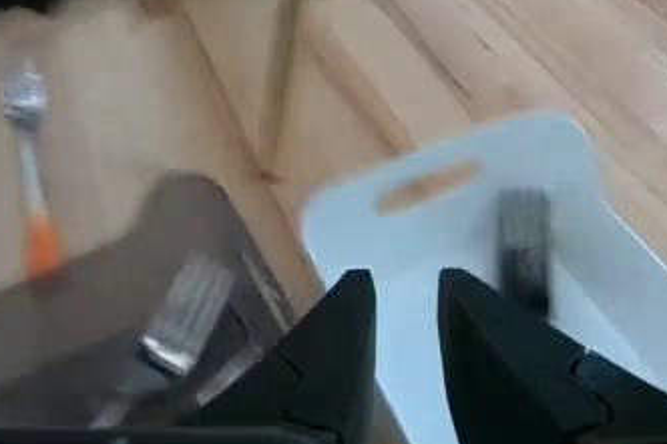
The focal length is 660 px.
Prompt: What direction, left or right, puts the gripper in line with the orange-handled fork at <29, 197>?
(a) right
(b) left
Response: b

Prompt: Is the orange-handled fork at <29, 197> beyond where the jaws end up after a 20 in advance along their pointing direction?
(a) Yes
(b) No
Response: b

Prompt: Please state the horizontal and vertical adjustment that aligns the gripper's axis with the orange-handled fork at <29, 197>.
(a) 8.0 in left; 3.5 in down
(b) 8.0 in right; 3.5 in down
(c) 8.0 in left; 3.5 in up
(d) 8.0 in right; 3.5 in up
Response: a

